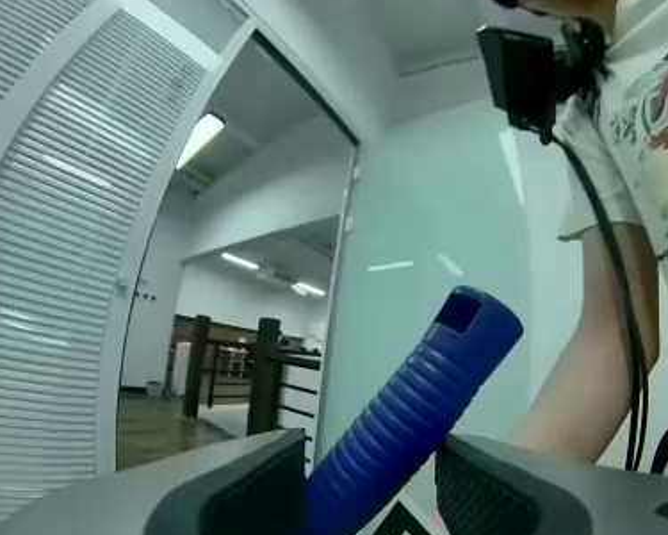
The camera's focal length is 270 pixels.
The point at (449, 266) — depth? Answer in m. 1.110 m
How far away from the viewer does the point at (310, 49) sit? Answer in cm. 136.4 cm
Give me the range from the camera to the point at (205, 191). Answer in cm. 464.8 cm
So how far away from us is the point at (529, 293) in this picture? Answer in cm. 89.0 cm
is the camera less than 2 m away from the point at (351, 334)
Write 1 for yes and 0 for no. 1
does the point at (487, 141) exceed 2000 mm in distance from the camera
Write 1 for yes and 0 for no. 0
